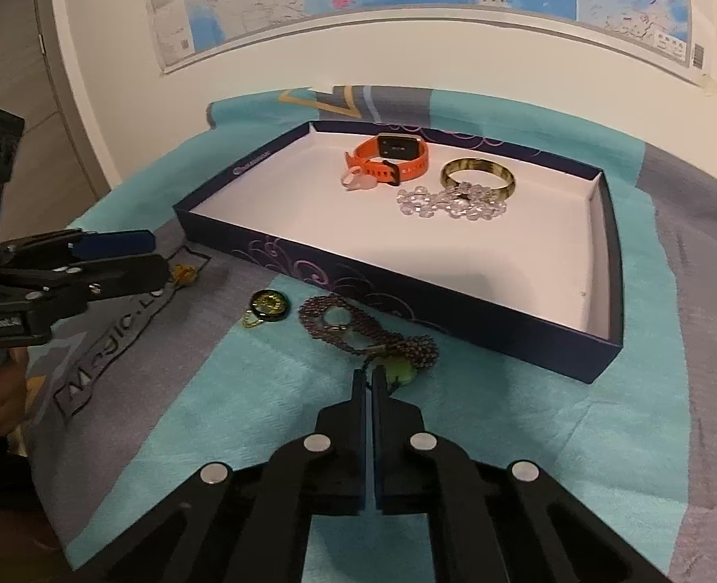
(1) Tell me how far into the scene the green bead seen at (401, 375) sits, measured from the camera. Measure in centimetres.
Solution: ~13.7cm.
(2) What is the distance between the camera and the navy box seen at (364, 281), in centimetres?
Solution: ~15.8cm.
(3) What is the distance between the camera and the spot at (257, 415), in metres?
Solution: ~0.137m.
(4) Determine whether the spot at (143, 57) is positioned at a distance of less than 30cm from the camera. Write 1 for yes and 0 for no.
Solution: 0
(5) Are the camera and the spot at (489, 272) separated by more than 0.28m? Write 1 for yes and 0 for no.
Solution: 0
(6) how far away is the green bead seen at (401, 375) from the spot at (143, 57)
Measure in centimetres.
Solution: ~92.5cm.
